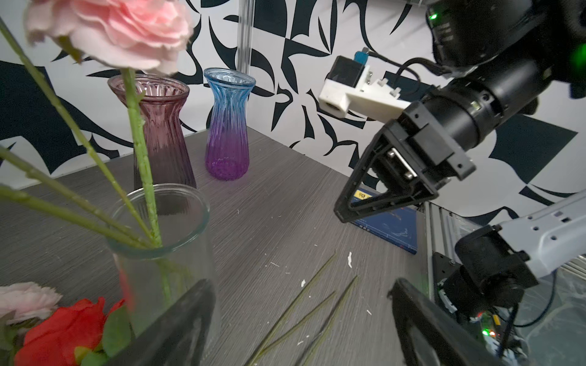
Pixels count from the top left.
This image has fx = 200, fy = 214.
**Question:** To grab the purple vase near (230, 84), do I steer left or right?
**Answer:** left

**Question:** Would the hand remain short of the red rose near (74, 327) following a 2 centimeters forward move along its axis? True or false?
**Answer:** true

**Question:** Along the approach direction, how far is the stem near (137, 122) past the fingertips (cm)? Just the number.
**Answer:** 7.1

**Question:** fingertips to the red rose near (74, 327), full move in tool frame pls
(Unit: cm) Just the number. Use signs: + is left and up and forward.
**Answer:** [22.0, -12.6, 5.8]

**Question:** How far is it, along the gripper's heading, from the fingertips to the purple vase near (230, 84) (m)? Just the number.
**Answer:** 0.364

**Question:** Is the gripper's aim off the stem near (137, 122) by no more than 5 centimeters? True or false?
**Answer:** false

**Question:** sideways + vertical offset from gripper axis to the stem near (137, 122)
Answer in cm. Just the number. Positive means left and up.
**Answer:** [10.3, 5.7]

